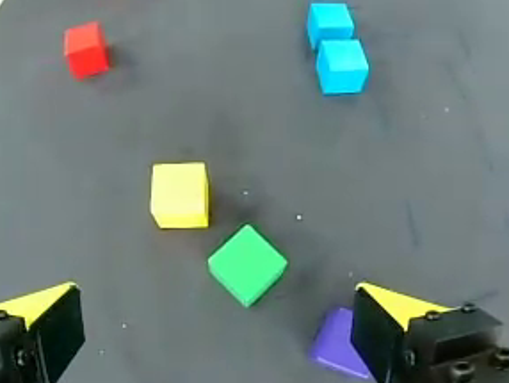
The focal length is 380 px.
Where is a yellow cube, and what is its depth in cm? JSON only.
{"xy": [180, 195], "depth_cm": 20.7}
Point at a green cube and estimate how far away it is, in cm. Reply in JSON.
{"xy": [250, 264], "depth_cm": 18.7}
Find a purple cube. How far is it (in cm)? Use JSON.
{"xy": [339, 344], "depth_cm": 16.4}
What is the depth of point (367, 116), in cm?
26.4
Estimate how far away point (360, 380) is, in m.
0.179
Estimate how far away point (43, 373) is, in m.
0.074
